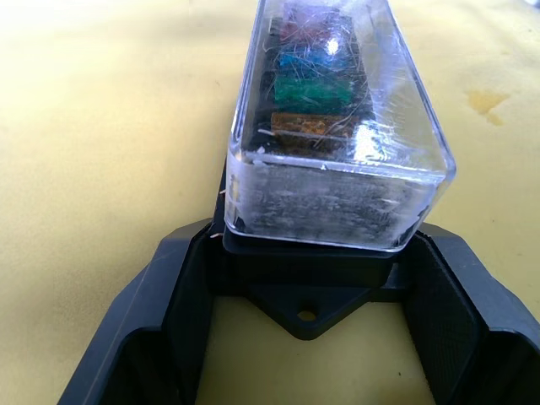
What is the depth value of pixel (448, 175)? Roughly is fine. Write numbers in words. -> six centimetres
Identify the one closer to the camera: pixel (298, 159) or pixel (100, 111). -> pixel (298, 159)
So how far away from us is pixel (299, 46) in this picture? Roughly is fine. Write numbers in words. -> ten centimetres
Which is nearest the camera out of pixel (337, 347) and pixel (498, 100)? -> pixel (337, 347)
